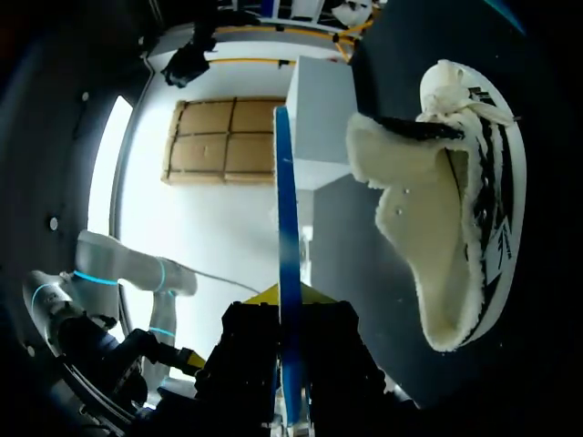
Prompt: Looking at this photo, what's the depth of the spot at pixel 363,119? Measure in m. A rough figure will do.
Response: 0.09

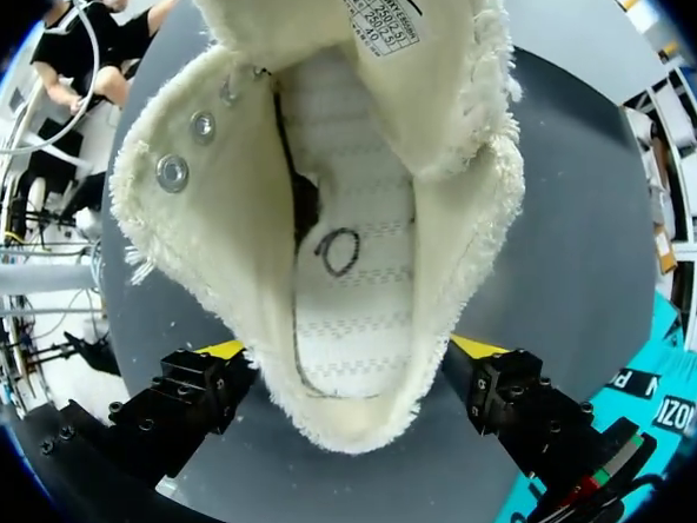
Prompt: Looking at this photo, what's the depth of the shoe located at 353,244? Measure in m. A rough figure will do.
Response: 0.13

